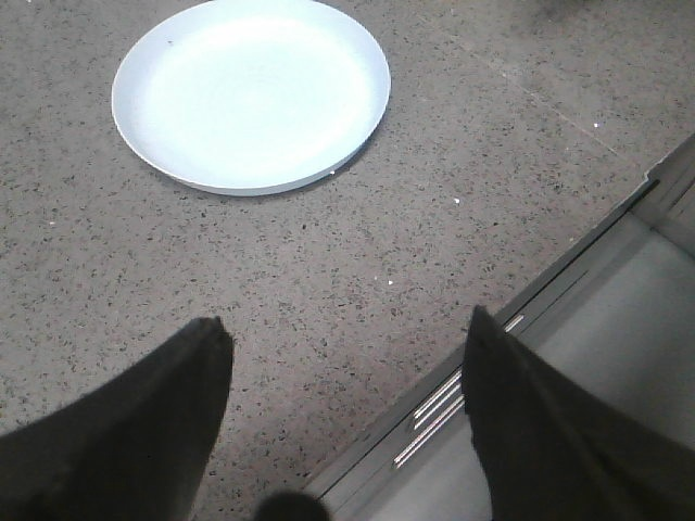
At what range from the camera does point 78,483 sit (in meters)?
0.066

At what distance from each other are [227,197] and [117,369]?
117 millimetres

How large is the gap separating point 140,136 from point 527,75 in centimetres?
27.4

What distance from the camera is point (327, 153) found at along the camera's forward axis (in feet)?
1.130

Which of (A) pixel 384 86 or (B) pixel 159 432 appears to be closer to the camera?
(B) pixel 159 432

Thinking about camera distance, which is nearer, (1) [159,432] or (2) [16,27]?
(1) [159,432]

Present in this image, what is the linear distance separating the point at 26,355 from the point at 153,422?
9.40 inches

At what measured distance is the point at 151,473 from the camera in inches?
3.33

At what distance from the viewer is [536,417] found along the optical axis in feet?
0.284

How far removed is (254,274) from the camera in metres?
0.304

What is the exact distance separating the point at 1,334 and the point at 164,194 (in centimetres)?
11.5

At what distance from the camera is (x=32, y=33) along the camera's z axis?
41.6 cm

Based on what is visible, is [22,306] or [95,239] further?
[95,239]

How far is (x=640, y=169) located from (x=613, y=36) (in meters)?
0.134

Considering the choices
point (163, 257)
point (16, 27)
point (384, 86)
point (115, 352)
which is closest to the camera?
point (115, 352)

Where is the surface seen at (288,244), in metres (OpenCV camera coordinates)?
(-0.036, 0.005, 0.314)

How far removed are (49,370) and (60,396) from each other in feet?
0.053

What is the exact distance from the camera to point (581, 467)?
0.073 m

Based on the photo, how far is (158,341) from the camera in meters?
0.282

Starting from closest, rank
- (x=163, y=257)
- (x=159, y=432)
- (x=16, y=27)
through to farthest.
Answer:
(x=159, y=432) < (x=163, y=257) < (x=16, y=27)

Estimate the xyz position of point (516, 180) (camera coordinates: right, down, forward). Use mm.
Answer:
(107, -36, 341)

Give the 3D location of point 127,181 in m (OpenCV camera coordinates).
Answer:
(-0.140, -0.035, 0.339)

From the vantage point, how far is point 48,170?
1.125ft
